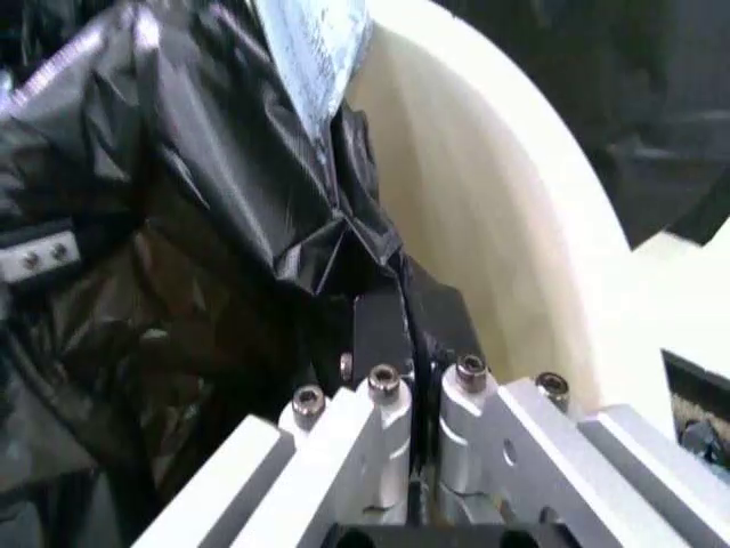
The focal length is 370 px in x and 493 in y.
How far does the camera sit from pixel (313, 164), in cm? 13.1
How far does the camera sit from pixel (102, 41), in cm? 14.5
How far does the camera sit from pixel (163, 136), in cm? 14.1
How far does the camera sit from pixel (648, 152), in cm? 27.6
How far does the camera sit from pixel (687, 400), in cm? 45.9
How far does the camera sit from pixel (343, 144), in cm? 13.1
